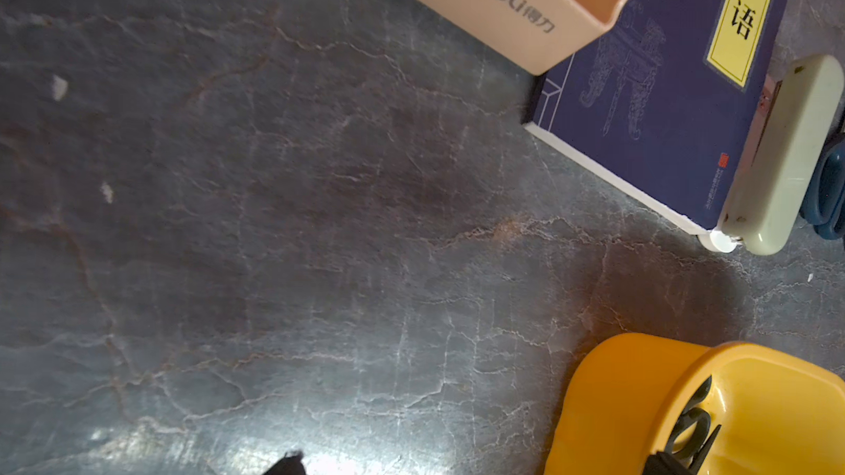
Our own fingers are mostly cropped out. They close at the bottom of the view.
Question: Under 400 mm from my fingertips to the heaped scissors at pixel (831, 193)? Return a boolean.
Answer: true

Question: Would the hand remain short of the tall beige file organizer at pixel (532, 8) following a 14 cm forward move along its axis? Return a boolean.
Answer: false

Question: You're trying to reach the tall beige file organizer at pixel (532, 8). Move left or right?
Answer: The tall beige file organizer at pixel (532, 8)? right.

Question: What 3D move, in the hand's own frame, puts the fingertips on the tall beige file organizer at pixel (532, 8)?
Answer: Shift 20 mm right, 110 mm up and 85 mm forward.

